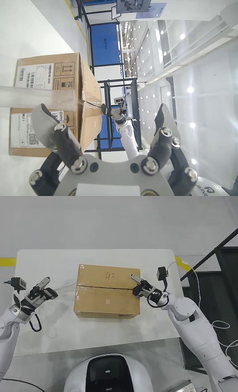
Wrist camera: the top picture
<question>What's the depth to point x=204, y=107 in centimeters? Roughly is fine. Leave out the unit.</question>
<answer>400</answer>
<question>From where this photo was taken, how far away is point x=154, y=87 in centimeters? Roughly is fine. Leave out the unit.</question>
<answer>579</answer>
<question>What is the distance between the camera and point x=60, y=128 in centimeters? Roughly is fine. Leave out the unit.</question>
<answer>7</answer>
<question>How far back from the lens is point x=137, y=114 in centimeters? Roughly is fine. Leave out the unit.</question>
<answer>105</answer>
